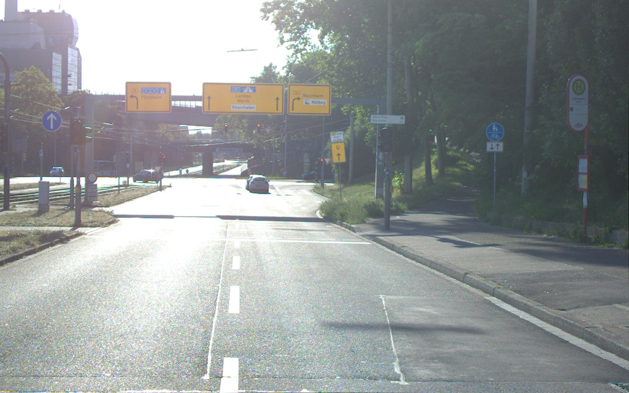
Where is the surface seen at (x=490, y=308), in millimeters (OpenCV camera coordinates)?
(2206, 1425, 13862)

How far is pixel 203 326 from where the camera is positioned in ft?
36.6

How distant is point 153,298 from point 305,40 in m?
50.8

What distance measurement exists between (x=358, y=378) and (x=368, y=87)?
65.5 m

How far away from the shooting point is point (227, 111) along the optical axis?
6189 centimetres

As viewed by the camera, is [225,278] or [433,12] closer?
[225,278]

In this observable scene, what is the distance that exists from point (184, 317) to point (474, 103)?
26675 millimetres

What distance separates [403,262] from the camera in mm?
20959

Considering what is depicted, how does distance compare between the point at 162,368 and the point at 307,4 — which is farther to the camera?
the point at 307,4

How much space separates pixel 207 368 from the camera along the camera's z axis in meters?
8.77

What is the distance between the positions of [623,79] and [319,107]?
36.8 metres

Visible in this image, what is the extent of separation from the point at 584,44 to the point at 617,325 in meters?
18.0

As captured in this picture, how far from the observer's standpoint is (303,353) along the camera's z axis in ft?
31.7

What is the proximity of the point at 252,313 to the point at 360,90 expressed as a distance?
61.3 meters

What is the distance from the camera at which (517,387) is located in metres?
8.35

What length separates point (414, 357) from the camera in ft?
31.4

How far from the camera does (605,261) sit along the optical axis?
18.7 m

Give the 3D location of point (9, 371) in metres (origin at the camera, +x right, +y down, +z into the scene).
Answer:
(-2.30, 1.35, 8.55)

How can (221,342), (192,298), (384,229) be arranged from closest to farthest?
(221,342)
(192,298)
(384,229)

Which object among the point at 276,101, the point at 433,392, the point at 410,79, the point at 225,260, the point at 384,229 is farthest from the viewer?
the point at 410,79

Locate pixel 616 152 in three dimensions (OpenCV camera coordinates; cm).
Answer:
(748, -98, 2767)

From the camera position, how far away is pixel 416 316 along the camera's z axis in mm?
12548

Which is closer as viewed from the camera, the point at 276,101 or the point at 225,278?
the point at 225,278
